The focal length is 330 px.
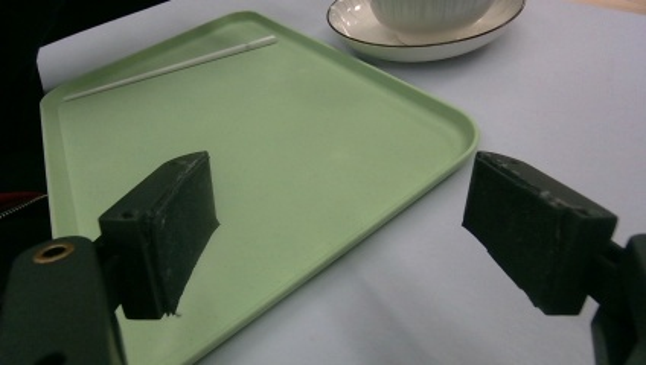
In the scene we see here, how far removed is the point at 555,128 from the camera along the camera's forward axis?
0.222 m

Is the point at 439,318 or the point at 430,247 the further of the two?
the point at 430,247

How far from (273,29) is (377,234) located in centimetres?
30.7

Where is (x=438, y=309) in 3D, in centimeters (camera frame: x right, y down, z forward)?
(5.5, 6.1, 15.8)

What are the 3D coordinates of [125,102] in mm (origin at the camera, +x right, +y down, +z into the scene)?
(-204, -83, 341)

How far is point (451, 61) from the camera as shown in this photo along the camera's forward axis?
299 mm

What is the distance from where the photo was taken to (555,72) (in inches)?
10.34

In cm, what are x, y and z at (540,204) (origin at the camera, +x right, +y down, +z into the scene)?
(5.1, 0.5, 7.7)

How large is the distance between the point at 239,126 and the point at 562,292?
0.816 ft

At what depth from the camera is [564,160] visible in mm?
203

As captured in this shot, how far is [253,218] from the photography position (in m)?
0.211

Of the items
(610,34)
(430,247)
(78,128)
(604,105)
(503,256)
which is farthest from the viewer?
(78,128)

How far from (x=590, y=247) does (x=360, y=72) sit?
0.831 ft

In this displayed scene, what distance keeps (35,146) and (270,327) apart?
13.12 inches

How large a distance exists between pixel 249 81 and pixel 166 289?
0.284 metres

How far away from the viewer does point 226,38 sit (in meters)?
0.406

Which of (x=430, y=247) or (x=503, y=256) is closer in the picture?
(x=503, y=256)

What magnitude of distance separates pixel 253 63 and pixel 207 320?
268mm

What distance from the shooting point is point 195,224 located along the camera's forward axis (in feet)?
0.291

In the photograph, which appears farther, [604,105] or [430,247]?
[604,105]

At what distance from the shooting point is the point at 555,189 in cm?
7.9

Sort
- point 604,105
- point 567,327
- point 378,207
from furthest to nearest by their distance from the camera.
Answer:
1. point 604,105
2. point 378,207
3. point 567,327

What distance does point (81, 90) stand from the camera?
0.370m
